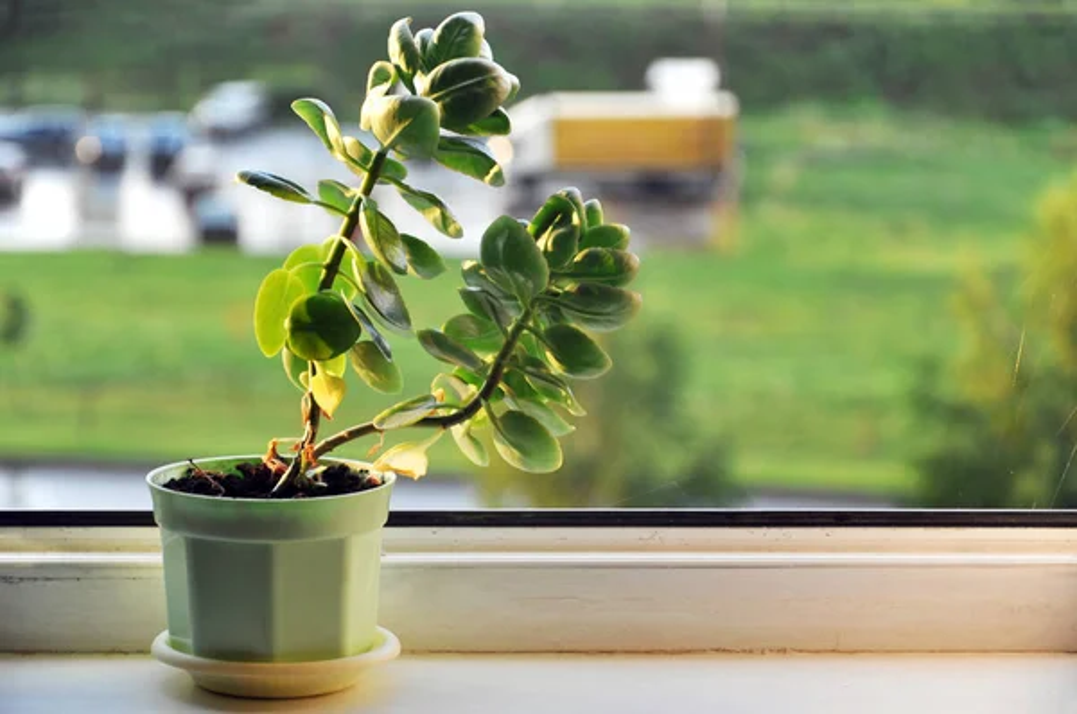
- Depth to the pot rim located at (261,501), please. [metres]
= 0.82
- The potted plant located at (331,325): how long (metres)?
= 0.31
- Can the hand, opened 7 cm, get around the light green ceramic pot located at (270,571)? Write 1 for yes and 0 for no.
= 0
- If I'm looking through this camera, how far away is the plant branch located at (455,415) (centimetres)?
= 84
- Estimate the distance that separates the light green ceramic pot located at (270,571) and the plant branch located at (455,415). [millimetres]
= 111
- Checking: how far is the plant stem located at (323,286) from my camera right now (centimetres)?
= 82
